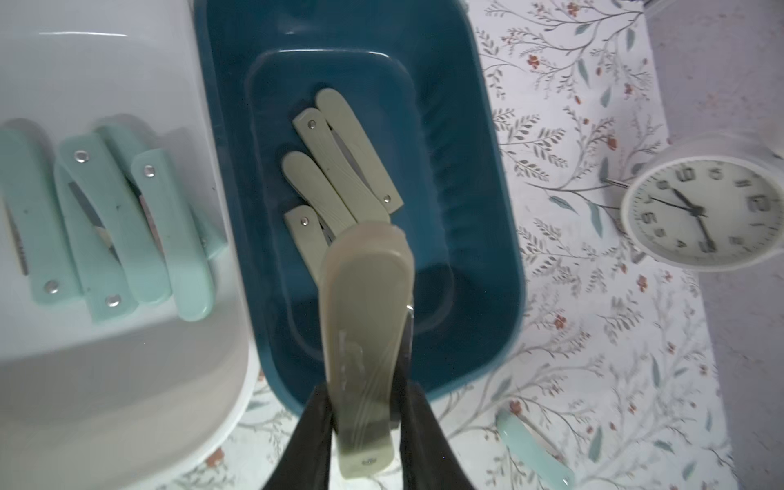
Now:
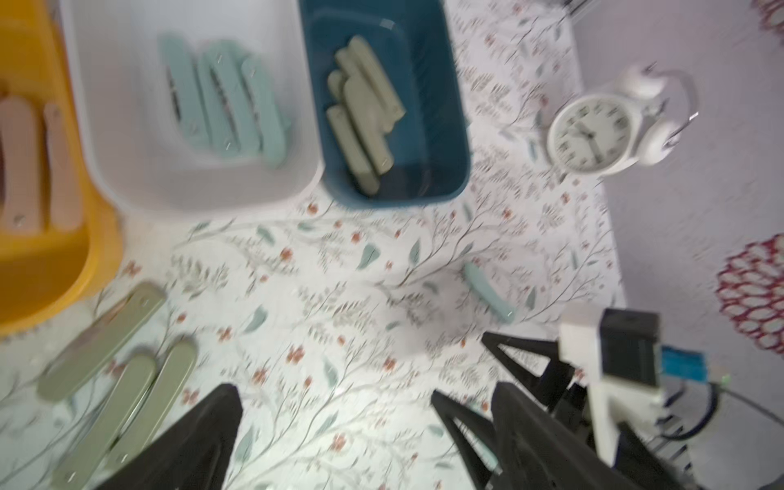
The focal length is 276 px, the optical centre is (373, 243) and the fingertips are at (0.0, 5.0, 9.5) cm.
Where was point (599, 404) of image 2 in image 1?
out of view
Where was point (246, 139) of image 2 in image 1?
[144, 283]
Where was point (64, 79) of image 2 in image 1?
out of view
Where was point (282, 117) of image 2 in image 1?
[207, 236]
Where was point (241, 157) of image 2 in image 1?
[136, 315]
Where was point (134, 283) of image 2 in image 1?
out of view
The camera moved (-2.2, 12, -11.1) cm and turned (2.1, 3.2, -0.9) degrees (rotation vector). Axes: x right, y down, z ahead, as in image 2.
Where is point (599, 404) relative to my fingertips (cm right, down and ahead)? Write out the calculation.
Same point in image 1: out of view, so can't triangulate
Estimated depth ≈ 17.8 cm
Right of the camera ≈ 14.7 cm
Down from the camera ≈ 9.8 cm
From the fingertips = (right, down, depth) - fingertips = (14.7, 9.8, 17.8) - (0.0, 5.0, 9.5) = (14.7, 4.8, 8.3) cm
Between the fingers? no
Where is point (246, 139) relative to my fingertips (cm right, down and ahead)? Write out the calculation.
Same point in image 1: (144, 283)
Lens distortion: small
Corrected for the turn = (144, 283) rotated by (-2.1, -3.2, 0.9) degrees = (114, 292)
Disparity in y = 292 - 139 = 153 px
Pixels from centre = 292 - 243 = 49 px
Depth = (focal length * move down - pixels from centre * move ahead) / disparity = (276 * 12 - 49 * (-11.1)) / 153 = (3312 - (-543.9)) / 153 = 3855.9 / 153 = 25.2 cm
Right of the camera ≈ -11.6 cm
Down from the camera ≈ -8.9 cm
From the fingertips = (right, down, depth) - fingertips = (-11.6, -8.9, 25.2) - (0.0, 5.0, 9.5) = (-11.6, -13.9, 15.7) cm
Between the fingers? no
